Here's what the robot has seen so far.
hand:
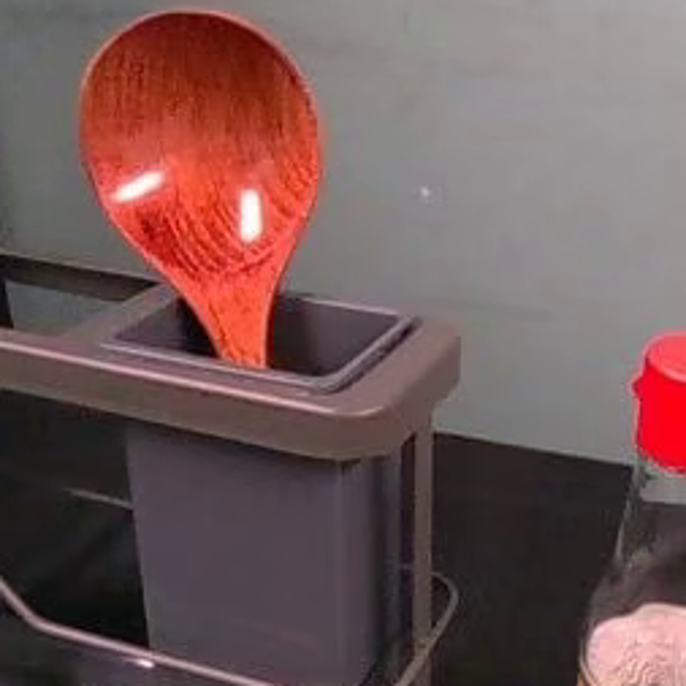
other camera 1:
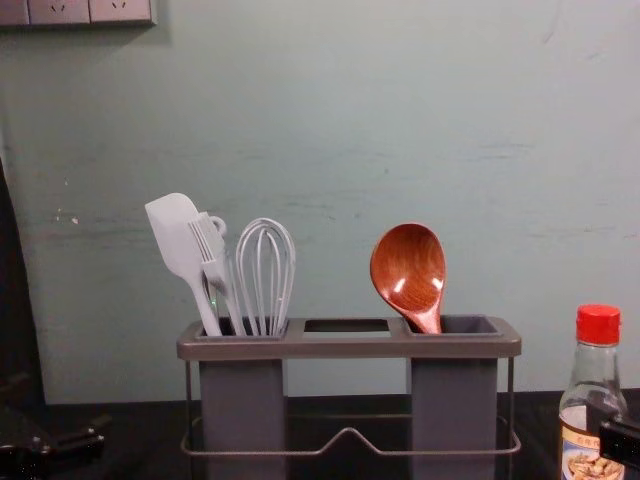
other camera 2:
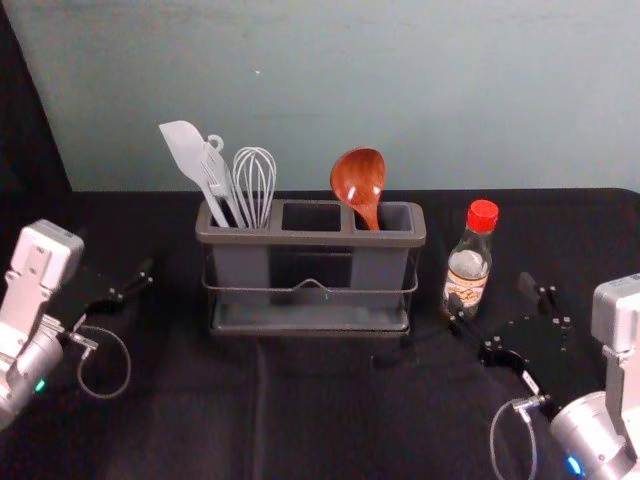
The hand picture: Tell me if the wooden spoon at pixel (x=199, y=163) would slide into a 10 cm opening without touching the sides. yes
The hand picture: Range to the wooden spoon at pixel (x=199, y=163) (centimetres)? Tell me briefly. The camera is 27.9 cm from the wooden spoon at pixel (x=199, y=163).
